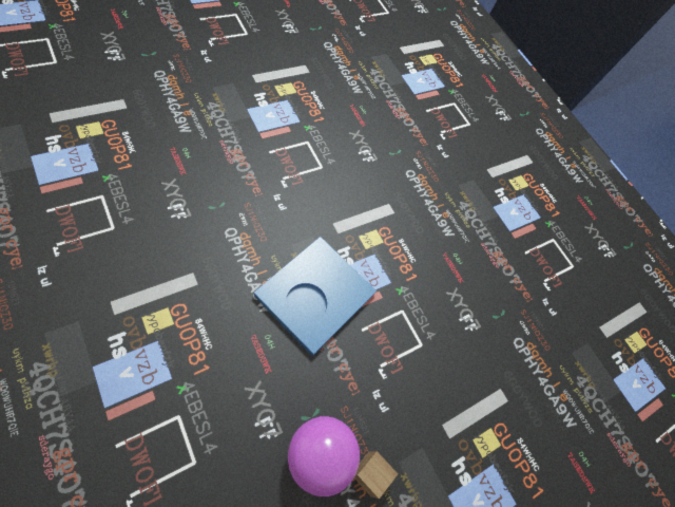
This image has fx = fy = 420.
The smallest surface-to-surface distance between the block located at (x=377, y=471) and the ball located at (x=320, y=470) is 4 mm.
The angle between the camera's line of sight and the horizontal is 62 degrees.
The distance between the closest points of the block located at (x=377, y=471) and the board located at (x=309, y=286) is 113 mm.
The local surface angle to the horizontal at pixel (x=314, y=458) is 25 degrees.
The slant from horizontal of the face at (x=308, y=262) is 0 degrees.
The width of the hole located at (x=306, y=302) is 48 mm.
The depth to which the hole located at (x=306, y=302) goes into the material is 7 mm.
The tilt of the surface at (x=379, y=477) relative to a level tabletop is 0 degrees.
